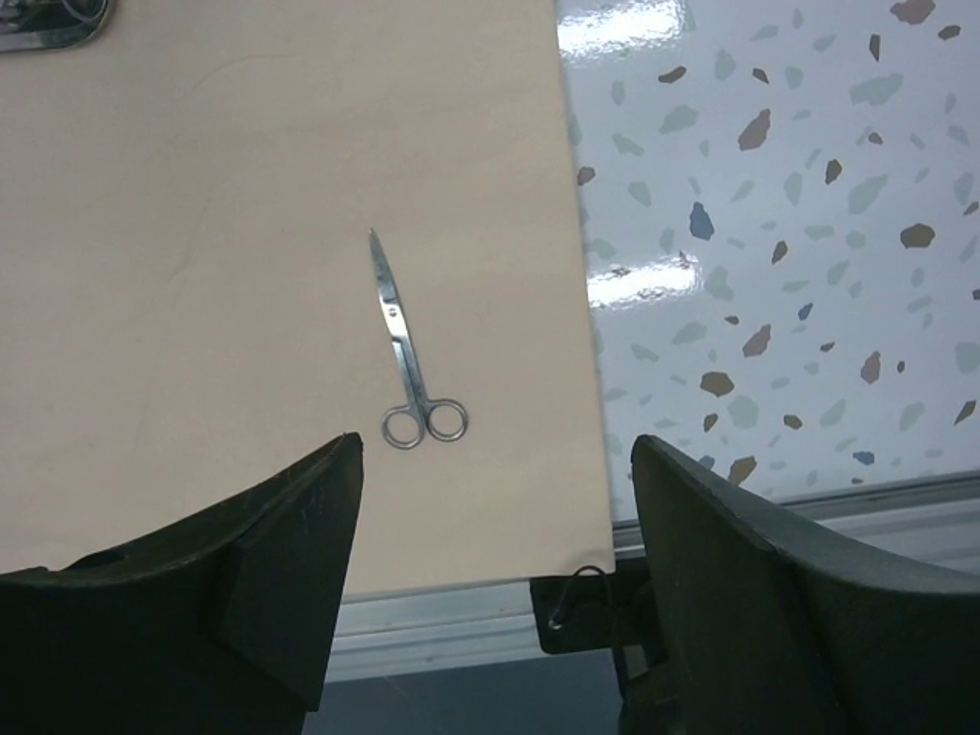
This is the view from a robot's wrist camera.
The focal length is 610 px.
Question: How far is the scissors from where the fingertips are?
Answer: Approximately 23.1 cm

